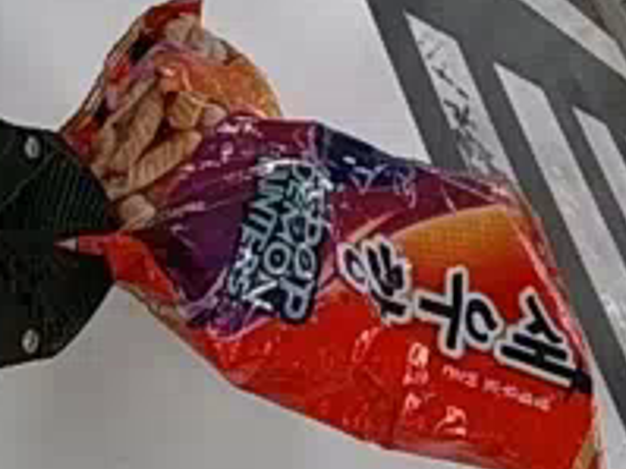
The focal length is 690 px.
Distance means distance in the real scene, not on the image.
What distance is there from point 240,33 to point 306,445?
0.905ft

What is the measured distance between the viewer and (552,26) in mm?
4598

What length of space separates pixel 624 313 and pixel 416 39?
1505 mm

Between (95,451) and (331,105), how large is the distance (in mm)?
311

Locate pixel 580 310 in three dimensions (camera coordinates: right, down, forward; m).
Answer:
(1.040, 0.294, 2.626)

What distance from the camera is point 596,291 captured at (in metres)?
2.85

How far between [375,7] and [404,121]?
7.212 feet

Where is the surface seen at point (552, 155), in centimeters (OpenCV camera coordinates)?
(116.0, -38.2, 328.3)

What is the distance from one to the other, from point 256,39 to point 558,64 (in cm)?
417.9

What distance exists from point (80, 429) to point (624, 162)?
4542mm

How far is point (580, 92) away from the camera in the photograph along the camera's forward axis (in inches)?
168.62

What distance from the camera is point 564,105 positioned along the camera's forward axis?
3884mm

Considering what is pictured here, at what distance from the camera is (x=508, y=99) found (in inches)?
125.51

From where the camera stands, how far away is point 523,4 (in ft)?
14.09

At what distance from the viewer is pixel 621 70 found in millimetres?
5744

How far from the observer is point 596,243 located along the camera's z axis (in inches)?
123.64

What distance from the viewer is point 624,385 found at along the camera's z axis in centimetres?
261.2

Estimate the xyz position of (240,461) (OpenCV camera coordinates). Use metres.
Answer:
(-0.030, 0.096, 0.290)
